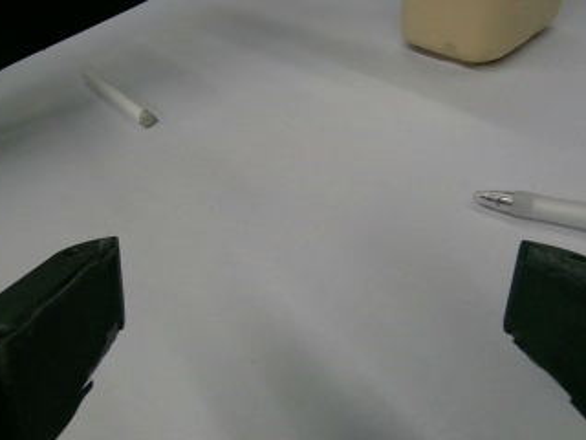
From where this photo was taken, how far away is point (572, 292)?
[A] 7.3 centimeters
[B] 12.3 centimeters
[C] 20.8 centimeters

A

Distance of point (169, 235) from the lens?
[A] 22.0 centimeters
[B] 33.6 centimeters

A

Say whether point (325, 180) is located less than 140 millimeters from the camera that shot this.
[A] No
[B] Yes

A

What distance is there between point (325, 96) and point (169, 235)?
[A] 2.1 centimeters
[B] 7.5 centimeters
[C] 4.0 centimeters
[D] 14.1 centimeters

D

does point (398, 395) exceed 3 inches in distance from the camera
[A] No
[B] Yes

B

